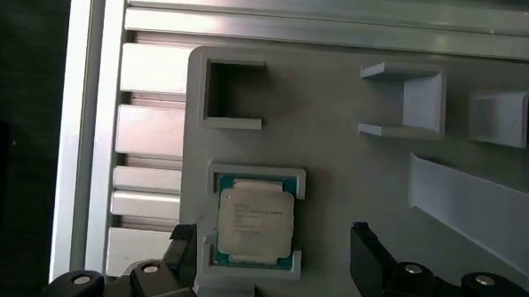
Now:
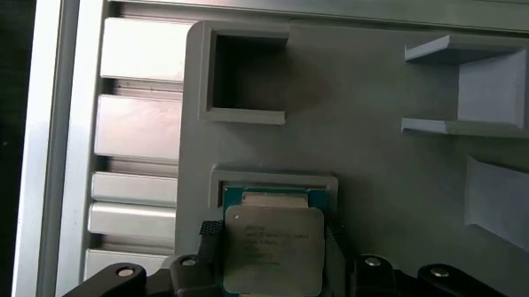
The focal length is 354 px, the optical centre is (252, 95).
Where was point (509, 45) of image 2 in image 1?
[429, 70]
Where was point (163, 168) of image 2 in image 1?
[171, 162]
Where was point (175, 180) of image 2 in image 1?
[179, 172]
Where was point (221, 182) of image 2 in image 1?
[215, 173]
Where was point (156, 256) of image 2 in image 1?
[166, 233]
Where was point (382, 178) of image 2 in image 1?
[343, 171]
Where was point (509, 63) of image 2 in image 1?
[432, 82]
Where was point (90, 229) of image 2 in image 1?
[112, 211]
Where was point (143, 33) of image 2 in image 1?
[154, 55]
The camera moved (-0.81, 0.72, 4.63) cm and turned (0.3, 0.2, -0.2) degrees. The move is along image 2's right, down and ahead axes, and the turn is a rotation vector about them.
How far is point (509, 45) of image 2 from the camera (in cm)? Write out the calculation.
Match in image 1: (429, 70)
Lens distortion: small
With the camera's turn undone = (429, 70) rotated by (-0.3, -0.2, 0.2) degrees = (427, 73)
Parallax in x = 427 - 509 = -82 px
Pixels from centre = 427 - 252 = 175 px
Depth = (focal length * move right - pixels from centre * move ahead) / parallax = (354 * (-0.81) - 175 * 4.63) / (-82) = (-286.74 - 810.25) / (-82) = -1096.99 / (-82) = 13.4 cm
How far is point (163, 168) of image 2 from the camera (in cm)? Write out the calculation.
Match in image 1: (171, 162)
Lens distortion: small
With the camera's turn undone = (171, 162) rotated by (-0.3, -0.2, 0.2) degrees = (169, 164)
Parallax in x = 169 - 163 = 6 px, too small to triangulate
Estimated depth ≈ 18.1 cm
